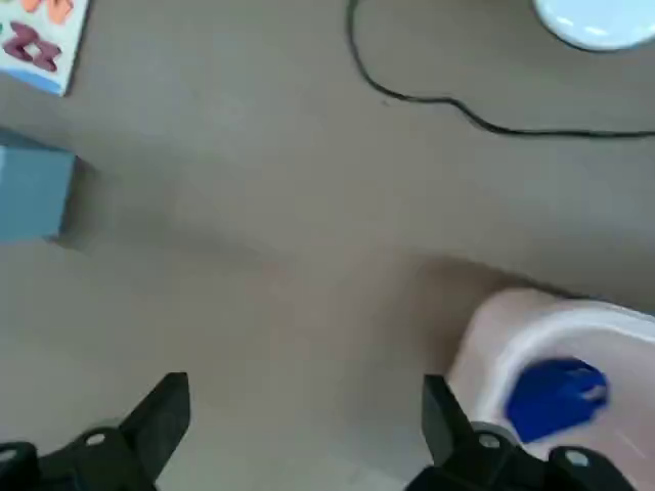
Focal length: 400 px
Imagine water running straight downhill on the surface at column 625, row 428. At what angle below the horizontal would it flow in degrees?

1

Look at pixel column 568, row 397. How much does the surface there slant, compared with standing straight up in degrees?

79

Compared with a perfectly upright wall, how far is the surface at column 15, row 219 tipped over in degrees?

2

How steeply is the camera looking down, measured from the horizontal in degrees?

79

